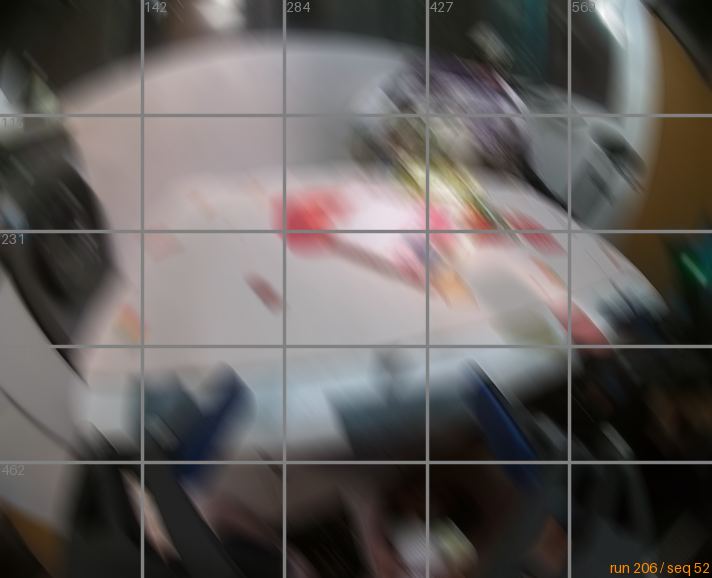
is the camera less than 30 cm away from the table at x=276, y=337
Yes
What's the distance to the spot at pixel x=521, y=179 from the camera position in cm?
Around 117.9 cm
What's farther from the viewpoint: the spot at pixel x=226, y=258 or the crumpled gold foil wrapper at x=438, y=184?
The crumpled gold foil wrapper at x=438, y=184
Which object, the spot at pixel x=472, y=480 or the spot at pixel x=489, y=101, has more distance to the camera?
The spot at pixel x=489, y=101
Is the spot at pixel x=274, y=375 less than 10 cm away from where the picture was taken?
No
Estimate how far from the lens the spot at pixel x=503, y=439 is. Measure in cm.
Around 7.3 cm
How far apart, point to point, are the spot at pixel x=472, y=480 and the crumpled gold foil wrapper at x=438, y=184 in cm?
Around 49.7 cm
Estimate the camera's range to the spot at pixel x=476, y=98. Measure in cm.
Around 75.9 cm
